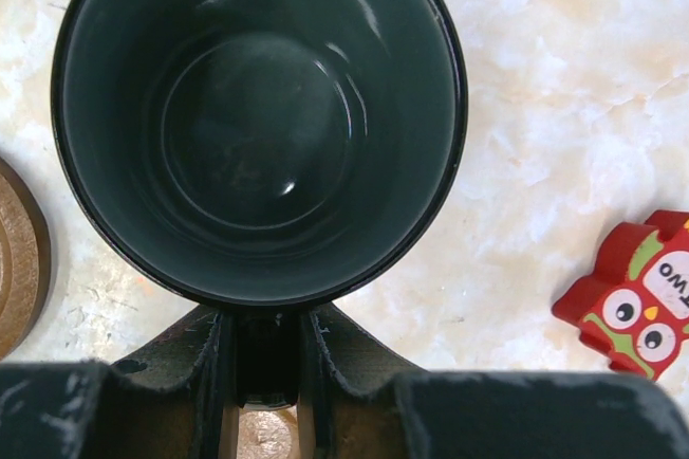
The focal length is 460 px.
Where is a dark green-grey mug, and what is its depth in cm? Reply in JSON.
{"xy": [258, 74], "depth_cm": 13.0}
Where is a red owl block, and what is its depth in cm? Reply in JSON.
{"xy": [650, 300], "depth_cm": 19.5}
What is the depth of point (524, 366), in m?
0.21
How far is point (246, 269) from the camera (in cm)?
11.1
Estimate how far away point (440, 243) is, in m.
0.20
